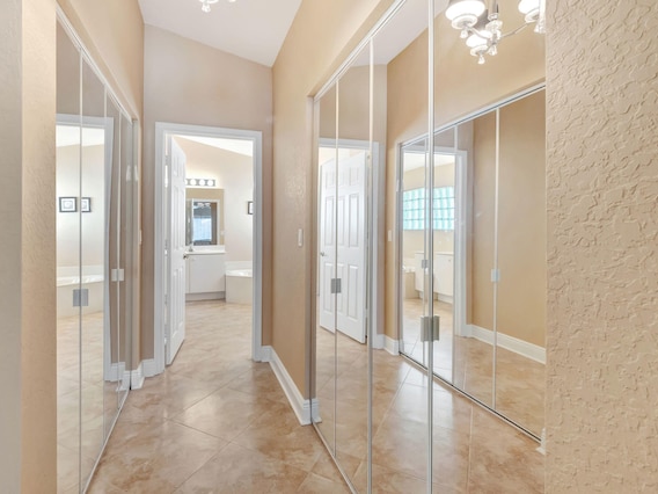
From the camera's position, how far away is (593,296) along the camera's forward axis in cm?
57

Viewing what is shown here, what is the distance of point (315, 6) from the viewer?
2.14 metres

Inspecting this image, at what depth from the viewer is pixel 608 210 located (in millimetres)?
552

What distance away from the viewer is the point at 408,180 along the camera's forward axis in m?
1.38

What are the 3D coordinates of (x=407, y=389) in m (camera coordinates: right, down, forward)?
(0.29, 0.54, 1.38)

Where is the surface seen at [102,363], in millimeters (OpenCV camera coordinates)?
(-1270, 651, 1969)

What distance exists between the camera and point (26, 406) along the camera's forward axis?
982mm

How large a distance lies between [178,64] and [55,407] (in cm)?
277

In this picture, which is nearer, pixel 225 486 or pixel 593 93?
pixel 593 93

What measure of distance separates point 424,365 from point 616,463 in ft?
2.44

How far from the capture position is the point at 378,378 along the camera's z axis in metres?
1.59

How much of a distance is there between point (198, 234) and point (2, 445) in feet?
18.5

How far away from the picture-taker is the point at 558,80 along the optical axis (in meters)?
0.63

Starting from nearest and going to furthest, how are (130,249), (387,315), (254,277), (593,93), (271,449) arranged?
(593,93) → (387,315) → (271,449) → (130,249) → (254,277)

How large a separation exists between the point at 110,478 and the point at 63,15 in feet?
6.67

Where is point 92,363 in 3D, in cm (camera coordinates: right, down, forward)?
(-120, 59, 178)

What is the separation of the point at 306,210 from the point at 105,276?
1.22 m

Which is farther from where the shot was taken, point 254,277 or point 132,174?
point 254,277

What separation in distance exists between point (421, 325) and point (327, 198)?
1.04 metres

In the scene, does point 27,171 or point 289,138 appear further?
point 289,138

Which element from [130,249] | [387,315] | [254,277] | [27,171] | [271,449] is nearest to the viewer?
[27,171]

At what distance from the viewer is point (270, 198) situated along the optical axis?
10.8ft

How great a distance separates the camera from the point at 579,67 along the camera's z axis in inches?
23.4
